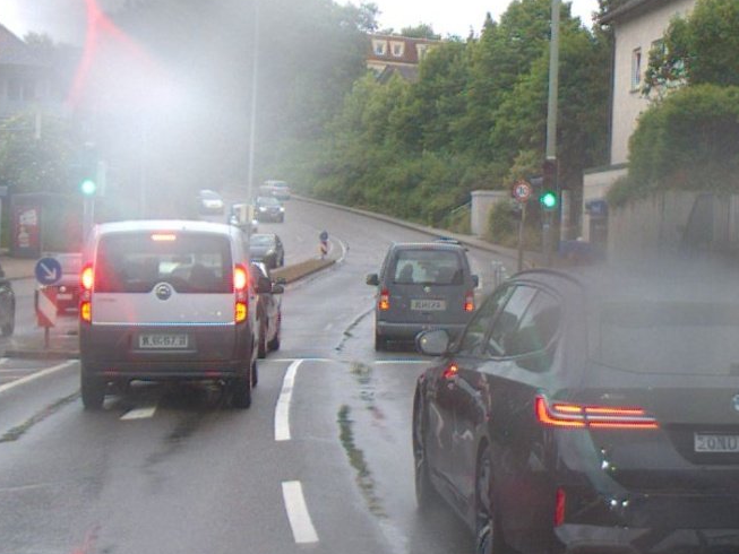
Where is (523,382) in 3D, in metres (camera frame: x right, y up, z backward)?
(0.63, -0.41, -7.40)

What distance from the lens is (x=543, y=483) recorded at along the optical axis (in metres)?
7.46

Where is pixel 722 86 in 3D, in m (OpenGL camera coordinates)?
(7.28, 3.74, -37.26)

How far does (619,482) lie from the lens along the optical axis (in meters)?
7.33

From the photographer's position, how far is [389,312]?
30523mm

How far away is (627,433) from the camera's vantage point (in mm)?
7327

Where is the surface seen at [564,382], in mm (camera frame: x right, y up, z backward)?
(788, -409, -7372)

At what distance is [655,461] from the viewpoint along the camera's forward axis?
7.27 meters

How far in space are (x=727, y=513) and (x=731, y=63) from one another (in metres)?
34.0

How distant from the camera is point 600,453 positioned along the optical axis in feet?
23.9

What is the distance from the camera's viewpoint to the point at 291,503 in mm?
11531

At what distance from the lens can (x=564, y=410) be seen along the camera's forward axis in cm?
736

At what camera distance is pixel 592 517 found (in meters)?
7.34
